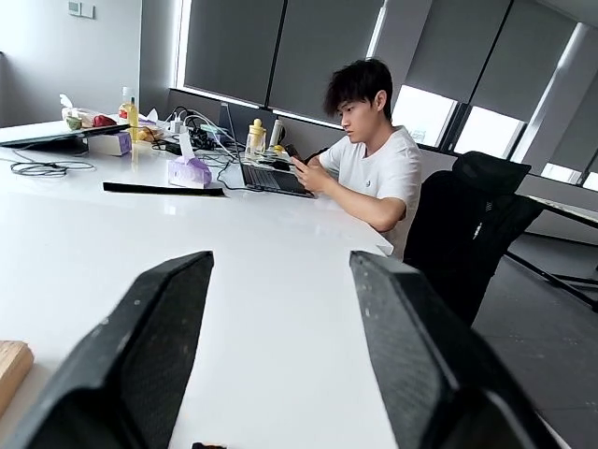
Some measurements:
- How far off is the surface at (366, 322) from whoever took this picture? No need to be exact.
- Approximately 9 cm.
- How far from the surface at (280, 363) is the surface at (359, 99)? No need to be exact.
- roughly 82 cm
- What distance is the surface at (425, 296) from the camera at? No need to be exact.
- I'd estimate 6 cm.
